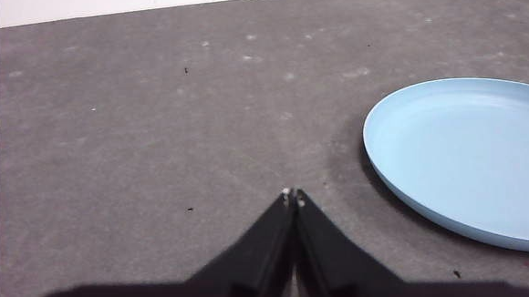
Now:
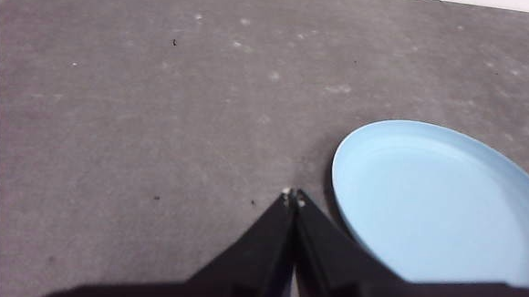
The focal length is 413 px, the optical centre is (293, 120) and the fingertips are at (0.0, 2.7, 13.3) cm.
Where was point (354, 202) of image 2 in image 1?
[398, 169]
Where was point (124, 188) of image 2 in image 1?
[156, 206]
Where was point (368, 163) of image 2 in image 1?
[403, 131]
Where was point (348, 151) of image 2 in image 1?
[378, 124]
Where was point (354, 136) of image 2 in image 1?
[379, 108]
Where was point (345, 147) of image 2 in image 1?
[372, 120]
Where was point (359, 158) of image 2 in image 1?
[392, 127]
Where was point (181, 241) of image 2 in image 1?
[222, 244]
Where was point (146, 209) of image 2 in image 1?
[181, 221]
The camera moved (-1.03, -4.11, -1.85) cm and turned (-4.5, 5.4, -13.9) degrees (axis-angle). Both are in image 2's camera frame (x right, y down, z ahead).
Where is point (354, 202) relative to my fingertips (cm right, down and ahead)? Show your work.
Same point in image 1: (398, 169)
Lens distortion: small
Without the rotation = (398, 169) rotated by (4.5, -5.4, 13.9) degrees = (347, 155)
Shift in y = 155 - 202 = -47 px
Pixels from centre = 155 - 120 = 35 px
Depth = (focal length * move down - pixels from centre * move ahead) / shift = (413 * (-4.11) - 35 * (-1.85)) / (-47) = (-1697.43 - (-64.75)) / (-47) = -1632.68 / (-47) = 34.7 cm
Right of the camera = (x - centre x) * depth / focal length = (354 - 293) * 34.7 / 413 = 5.1 cm
Down from the camera = (y - centre y) * depth / focal length = (202 - 120) * 34.7 / 413 = 6.9 cm
From the fingertips = (right, down, depth) - fingertips = (5.1, 6.9, 34.7) - (0.0, 2.7, 13.3) = (5.1, 4.2, 21.4) cm
Between the fingers? no
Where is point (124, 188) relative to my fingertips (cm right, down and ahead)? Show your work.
Same point in image 1: (156, 206)
Lens distortion: small
Without the rotation = (156, 206) rotated by (4.5, -5.4, 13.9) degrees = (100, 135)
Shift in y = 135 - 188 = -53 px
Pixels from centre = 135 - 120 = 15 px
Depth = (focal length * move down - pixels from centre * move ahead) / shift = (413 * (-4.11) - 15 * (-1.85)) / (-53) = (-1697.43 - (-27.75)) / (-53) = -1669.68 / (-53) = 31.5 cm
Right of the camera = (x - centre x) * depth / focal length = (124 - 293) * 31.5 / 413 = -12.9 cm
Down from the camera = (y - centre y) * depth / focal length = (188 - 120) * 31.5 / 413 = 5.2 cm
From the fingertips = (right, down, depth) - fingertips = (-12.9, 5.2, 31.5) - (0.0, 2.7, 13.3) = (-12.9, 2.5, 18.2) cm
Between the fingers? no
